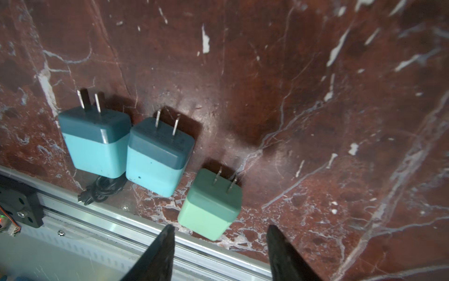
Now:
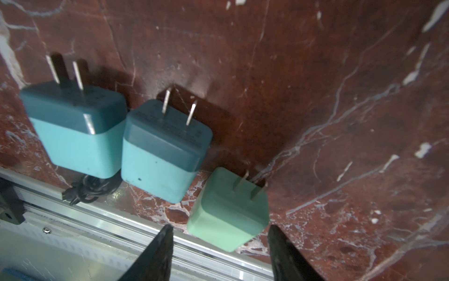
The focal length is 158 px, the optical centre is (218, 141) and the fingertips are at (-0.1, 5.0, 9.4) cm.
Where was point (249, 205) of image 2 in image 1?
[225, 197]
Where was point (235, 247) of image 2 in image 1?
[218, 236]
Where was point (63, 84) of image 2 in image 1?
[86, 109]
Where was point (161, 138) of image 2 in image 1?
[154, 145]
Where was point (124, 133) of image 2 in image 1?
[129, 142]
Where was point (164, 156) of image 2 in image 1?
[156, 158]
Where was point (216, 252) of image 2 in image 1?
[209, 249]
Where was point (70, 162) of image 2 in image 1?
[88, 166]
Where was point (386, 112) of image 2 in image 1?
[318, 121]
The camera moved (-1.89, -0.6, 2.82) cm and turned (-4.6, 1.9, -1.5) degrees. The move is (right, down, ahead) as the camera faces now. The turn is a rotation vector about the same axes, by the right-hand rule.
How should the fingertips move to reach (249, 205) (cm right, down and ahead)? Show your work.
Same point in image 1: (225, 197)
Lens distortion: small
Corrected for the turn = (225, 197) rotated by (4.6, -1.9, 1.5) degrees = (218, 183)
Parallax in x = 218 - 249 = -31 px
Pixels from centre = 218 - 218 = 0 px
Depth = (focal length * move right - pixels from centre * move ahead) / parallax = (158 * (-1.89) - 0 * 2.82) / (-31) = (-298.62 - 0) / (-31) = -298.62 / (-31) = 9.6 cm
Right of the camera ~ 1.9 cm
Down from the camera ~ 3.6 cm
From the fingertips = (right, down, depth) - fingertips = (1.9, 3.6, 9.6) - (-0.1, 5.0, 9.4) = (2.0, -1.4, 0.2) cm
If I closed now, would that point be between the fingertips? maybe
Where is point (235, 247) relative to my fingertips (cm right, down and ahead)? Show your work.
Same point in image 1: (218, 236)
Lens distortion: small
Corrected for the turn = (218, 236) rotated by (4.6, -1.9, 1.5) degrees = (211, 219)
Parallax in y = 219 - 247 = -28 px
Pixels from centre = 219 - 141 = 78 px
Depth = (focal length * move down - pixels from centre * move ahead) / parallax = (158 * (-0.6) - 78 * 2.82) / (-28) = (-94.8 - 219.96) / (-28) = -314.76 / (-28) = 11.2 cm
Right of the camera ~ 1.2 cm
Down from the camera ~ 7.0 cm
From the fingertips = (right, down, depth) - fingertips = (1.2, 7.0, 11.2) - (-0.1, 5.0, 9.4) = (1.3, 2.0, 1.8) cm
If I closed now, would that point be between the fingertips? no
